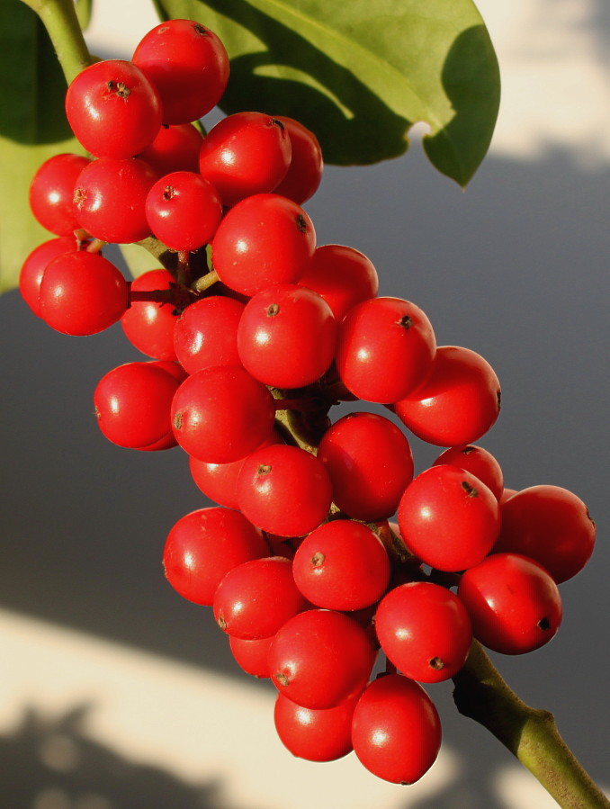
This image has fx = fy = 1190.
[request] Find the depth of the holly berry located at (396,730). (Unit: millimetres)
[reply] ~96 mm.
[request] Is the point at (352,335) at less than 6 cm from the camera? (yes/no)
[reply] No.
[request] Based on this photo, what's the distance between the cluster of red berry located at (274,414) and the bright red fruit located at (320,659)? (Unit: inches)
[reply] ~0.8 in.
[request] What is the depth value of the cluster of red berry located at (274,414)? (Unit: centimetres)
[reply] ~10.3 cm.
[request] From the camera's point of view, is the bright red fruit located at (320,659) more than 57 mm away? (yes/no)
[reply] Yes.
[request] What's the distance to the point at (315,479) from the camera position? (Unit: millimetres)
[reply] ~98 mm.
